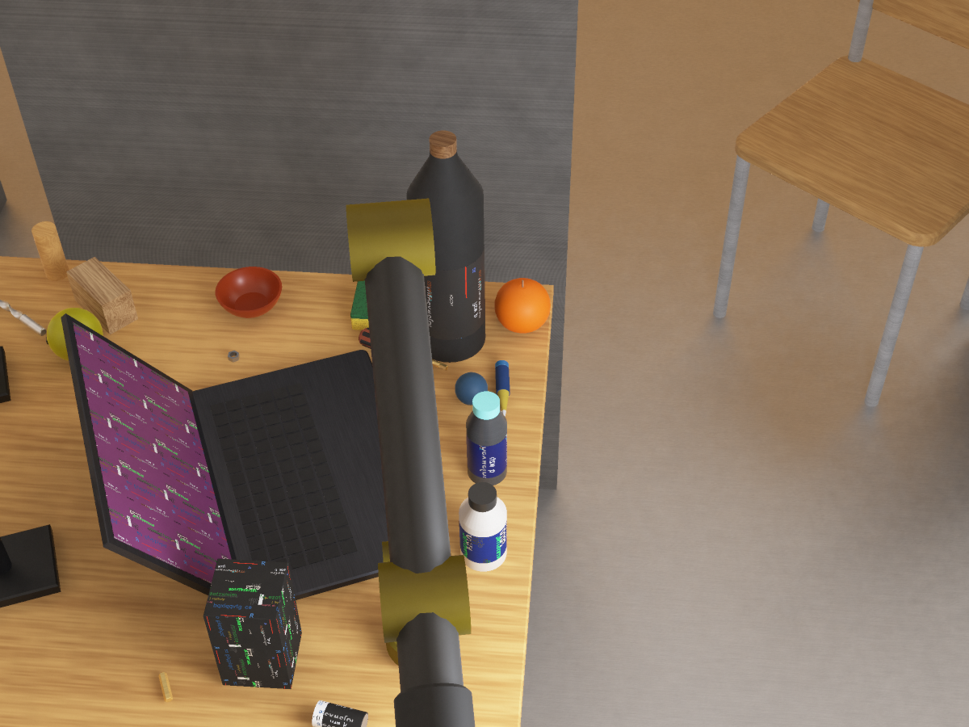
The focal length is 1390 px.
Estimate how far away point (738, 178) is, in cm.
271.5
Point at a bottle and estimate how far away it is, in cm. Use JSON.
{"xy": [483, 528], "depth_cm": 145.1}
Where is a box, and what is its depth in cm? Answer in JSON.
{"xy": [253, 623], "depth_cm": 132.2}
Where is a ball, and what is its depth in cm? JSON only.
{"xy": [469, 387], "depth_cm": 164.3}
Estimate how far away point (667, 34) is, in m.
3.740
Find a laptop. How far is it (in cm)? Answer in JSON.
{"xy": [233, 465], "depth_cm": 159.3}
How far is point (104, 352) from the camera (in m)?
1.549
